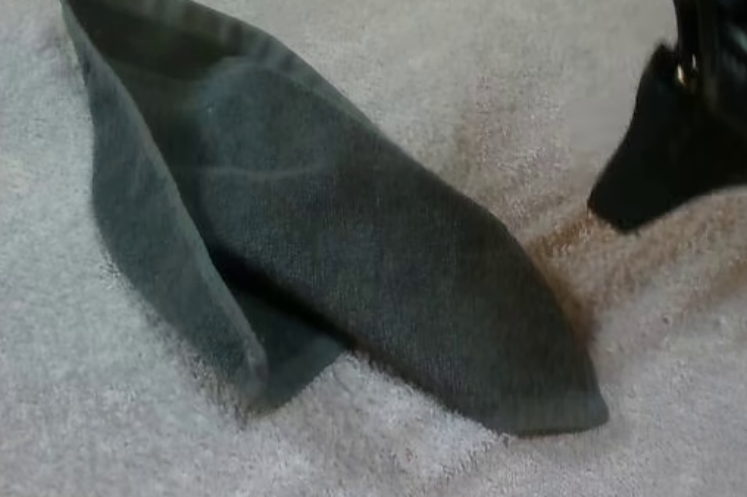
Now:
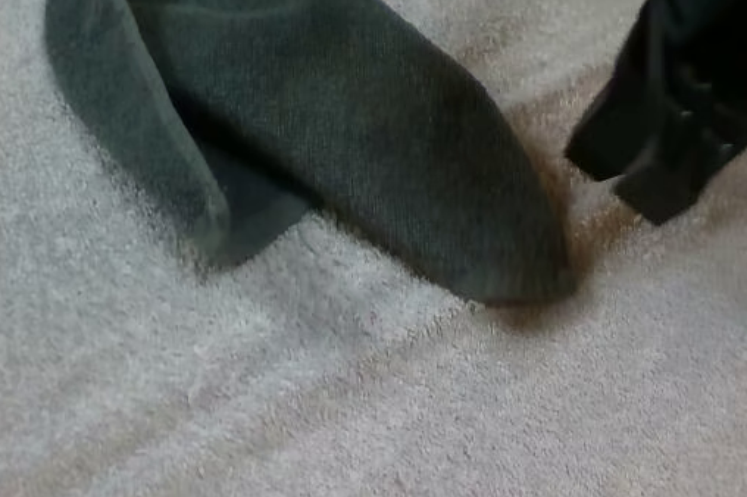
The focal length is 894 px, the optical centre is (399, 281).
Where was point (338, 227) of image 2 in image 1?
[371, 366]
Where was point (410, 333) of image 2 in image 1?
[446, 468]
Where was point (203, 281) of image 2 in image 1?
[243, 426]
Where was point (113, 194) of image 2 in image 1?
[157, 346]
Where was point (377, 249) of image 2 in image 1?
[409, 386]
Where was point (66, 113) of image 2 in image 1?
[113, 271]
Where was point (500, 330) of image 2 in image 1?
[535, 461]
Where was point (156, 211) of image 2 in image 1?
[198, 360]
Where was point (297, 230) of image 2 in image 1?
[332, 370]
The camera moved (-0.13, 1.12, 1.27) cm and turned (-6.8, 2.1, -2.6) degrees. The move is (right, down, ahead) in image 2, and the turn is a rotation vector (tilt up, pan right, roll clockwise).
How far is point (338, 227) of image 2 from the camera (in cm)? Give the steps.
In image 1: (371, 366)
Lens distortion: small
Without the rotation = (371, 366) rotated by (6.8, -2.1, 2.6) degrees = (337, 258)
Shift in y = 258 - 227 = 31 px
Pixels from centre = 258 - 281 = -23 px
Depth = (focal length * move down - pixels from centre * move ahead) / shift = (894 * 1.12 - (-23) * 1.27) / 31 = (1001.28 - (-29.21)) / 31 = 1030.49 / 31 = 33.2 cm
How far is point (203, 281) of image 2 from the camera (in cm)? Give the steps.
In image 1: (243, 426)
Lens distortion: small
Without the rotation = (243, 426) rotated by (6.8, -2.1, 2.6) degrees = (207, 311)
Shift in y = 311 - 281 = 30 px
Pixels from centre = 311 - 281 = 30 px
Depth = (focal length * move down - pixels from centre * move ahead) / shift = (894 * 1.12 - 30 * 1.27) / 30 = (1001.28 - 38.1) / 30 = 963.18 / 30 = 32.1 cm
